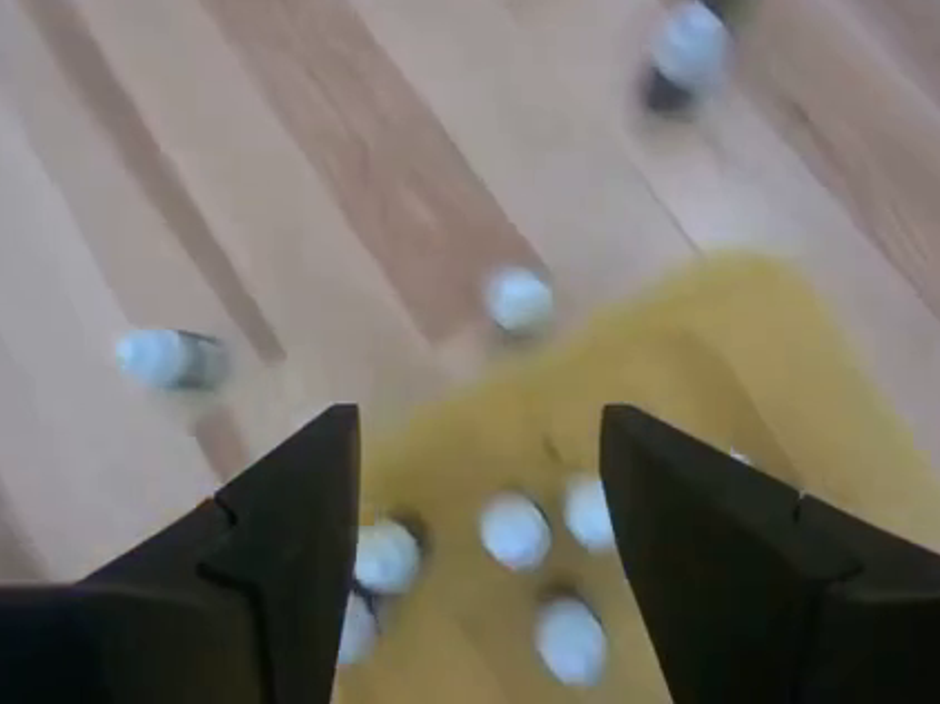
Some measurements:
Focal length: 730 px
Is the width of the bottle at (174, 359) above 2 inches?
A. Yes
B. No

B

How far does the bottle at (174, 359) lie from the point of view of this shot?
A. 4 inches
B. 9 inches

B

